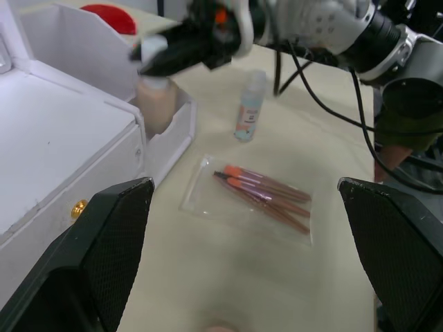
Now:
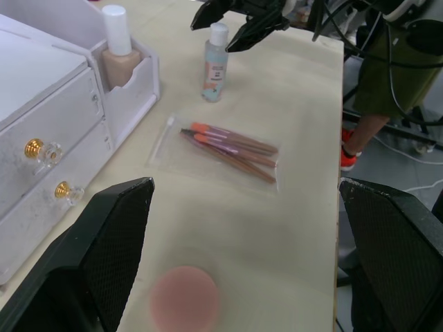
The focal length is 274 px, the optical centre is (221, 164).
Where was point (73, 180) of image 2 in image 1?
hidden
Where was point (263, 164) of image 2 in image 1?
[297, 213]
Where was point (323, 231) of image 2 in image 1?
[360, 290]
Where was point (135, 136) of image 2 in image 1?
[169, 178]
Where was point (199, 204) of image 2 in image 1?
[233, 255]
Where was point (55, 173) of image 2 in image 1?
hidden
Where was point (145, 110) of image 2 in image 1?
[180, 151]
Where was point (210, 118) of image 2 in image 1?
[242, 160]
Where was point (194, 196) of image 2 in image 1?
[228, 245]
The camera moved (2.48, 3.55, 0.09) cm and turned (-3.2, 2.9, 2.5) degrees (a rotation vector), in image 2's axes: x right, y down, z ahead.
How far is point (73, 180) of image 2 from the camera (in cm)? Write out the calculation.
Same point in image 1: hidden, so can't triangulate
Estimated depth ≈ 24.3 cm
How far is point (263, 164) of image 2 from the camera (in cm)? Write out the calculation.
Same point in image 1: (297, 213)
Lens distortion: small
With the camera's turn undone = (297, 213) rotated by (3.2, -2.9, -2.5) degrees = (283, 194)
Shift in y = 194 − 164 = 30 px
Pixels from centre = 194 − 164 = 30 px
Depth = (focal length × move down − pixels from centre × move ahead) ÷ shift = (274 × 3.55 − 30 × 0.09) ÷ 30 = (972.7 − 2.7) ÷ 30 = 970 ÷ 30 = 32.3 cm
